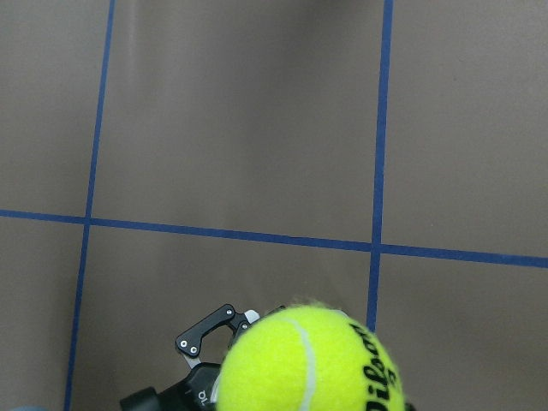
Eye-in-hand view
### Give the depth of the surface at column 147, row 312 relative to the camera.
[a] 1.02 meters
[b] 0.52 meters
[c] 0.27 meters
[b] 0.52 meters

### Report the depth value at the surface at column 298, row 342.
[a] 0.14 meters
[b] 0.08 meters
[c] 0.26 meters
[a] 0.14 meters

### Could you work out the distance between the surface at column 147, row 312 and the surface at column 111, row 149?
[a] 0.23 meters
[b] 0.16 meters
[a] 0.23 meters

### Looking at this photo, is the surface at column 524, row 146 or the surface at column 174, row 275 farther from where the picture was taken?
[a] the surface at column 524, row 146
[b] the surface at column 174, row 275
[b] the surface at column 174, row 275

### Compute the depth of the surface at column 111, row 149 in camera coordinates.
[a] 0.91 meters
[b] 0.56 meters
[b] 0.56 meters

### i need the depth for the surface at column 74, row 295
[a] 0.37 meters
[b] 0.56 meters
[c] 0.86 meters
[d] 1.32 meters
[b] 0.56 meters

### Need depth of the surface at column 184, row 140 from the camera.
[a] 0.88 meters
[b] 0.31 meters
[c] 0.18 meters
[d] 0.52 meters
[d] 0.52 meters

